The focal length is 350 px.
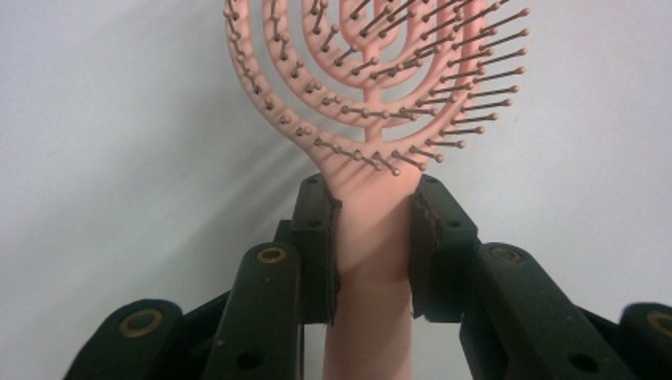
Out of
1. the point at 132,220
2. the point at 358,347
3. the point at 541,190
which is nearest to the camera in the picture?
the point at 358,347

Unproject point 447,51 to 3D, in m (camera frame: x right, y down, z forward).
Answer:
(0.027, -0.033, 0.082)

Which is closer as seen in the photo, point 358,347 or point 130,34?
point 358,347

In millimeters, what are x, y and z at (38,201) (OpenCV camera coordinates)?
(-129, 5, 148)

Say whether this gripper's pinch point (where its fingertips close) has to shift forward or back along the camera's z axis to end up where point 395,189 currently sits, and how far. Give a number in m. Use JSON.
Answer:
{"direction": "back", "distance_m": 0.023}

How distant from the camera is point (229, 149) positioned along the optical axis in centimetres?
16.0

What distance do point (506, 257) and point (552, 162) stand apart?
133 mm

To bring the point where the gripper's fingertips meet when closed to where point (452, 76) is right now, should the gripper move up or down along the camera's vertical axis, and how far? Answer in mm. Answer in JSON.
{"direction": "up", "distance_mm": 35}

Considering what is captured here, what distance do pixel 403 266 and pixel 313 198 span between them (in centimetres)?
3.1

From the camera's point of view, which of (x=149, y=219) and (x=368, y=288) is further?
(x=149, y=219)

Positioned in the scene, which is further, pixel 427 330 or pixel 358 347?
pixel 427 330

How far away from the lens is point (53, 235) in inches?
5.76

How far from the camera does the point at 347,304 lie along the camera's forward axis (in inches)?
3.63

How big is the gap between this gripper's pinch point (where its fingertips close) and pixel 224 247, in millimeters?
73

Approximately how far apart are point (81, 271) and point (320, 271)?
126 millimetres

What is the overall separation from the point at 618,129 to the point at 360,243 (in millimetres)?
178

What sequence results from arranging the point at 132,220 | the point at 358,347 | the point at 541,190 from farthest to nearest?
the point at 541,190
the point at 132,220
the point at 358,347

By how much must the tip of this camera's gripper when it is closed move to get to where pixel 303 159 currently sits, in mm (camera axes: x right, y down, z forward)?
(-25, -22, 49)

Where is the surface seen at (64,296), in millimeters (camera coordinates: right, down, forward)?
(-114, 45, 143)

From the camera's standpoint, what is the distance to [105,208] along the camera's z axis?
0.493ft

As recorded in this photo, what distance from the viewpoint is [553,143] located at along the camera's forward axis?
0.584 ft

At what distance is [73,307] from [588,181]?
0.816 ft

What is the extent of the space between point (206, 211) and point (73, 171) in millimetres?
61

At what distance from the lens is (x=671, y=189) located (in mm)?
181

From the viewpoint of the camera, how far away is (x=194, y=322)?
0.211 feet

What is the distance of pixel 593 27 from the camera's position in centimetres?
19.2

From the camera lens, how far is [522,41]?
0.609ft
